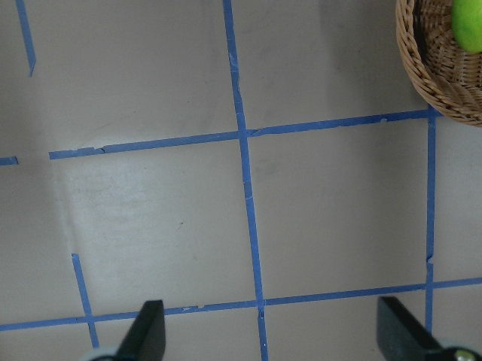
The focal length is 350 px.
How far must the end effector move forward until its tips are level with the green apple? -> approximately 21.3 cm
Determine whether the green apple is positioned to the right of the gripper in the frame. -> yes
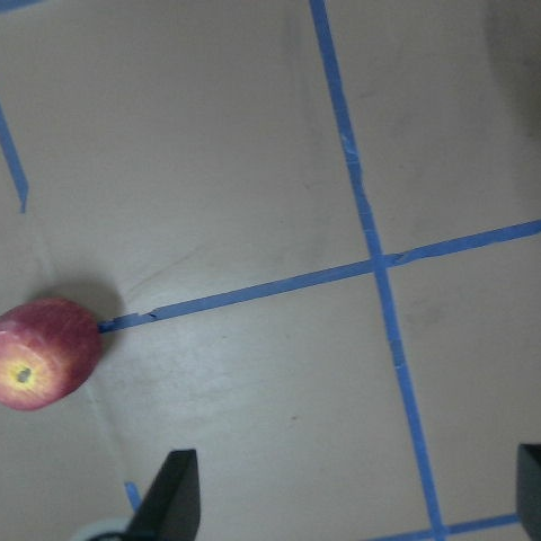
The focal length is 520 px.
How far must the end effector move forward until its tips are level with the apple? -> approximately 18.7 cm
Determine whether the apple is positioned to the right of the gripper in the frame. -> no
